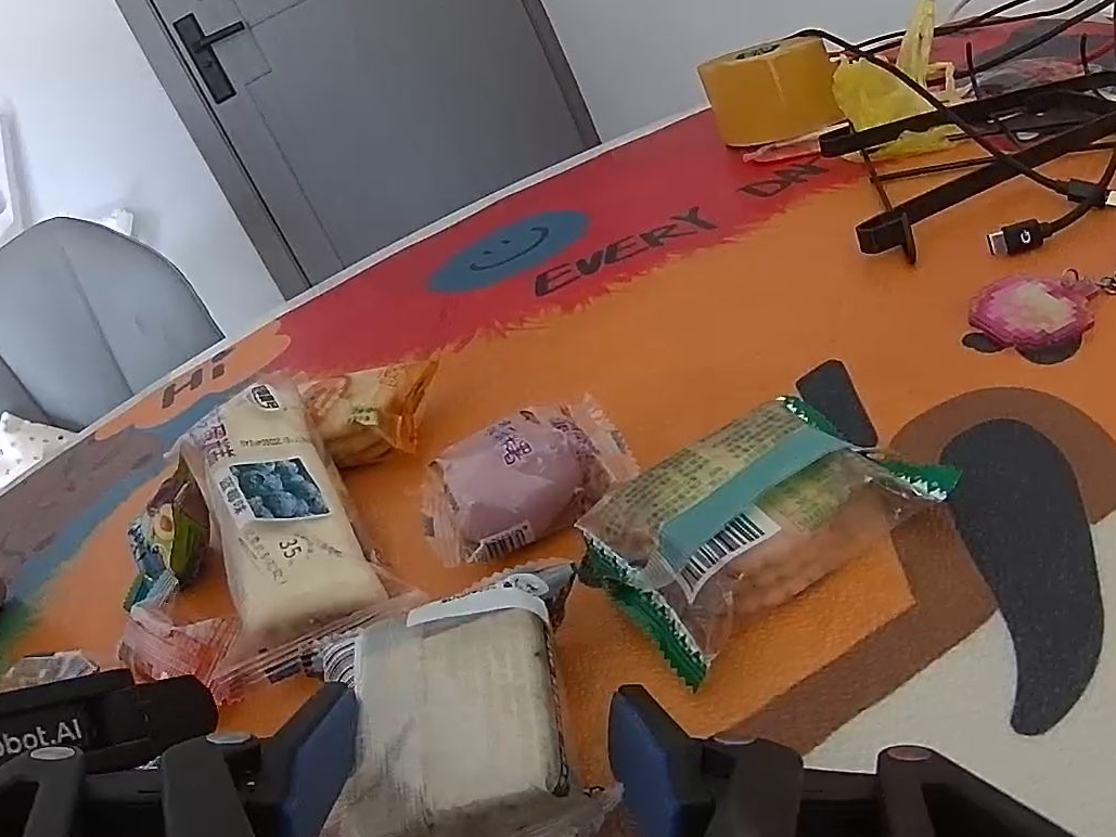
Suppose someone rolled the green-edged cracker pack at (754, 531) directly at the purple bun pack at (510, 483). Would it head toward the right or left of the photo?
=> left
Copying the photo's arrangement of the green-edged cracker pack at (754, 531) and the purple bun pack at (510, 483) onto a shelf, which side would the purple bun pack at (510, 483) occupy, right or left?
=> left
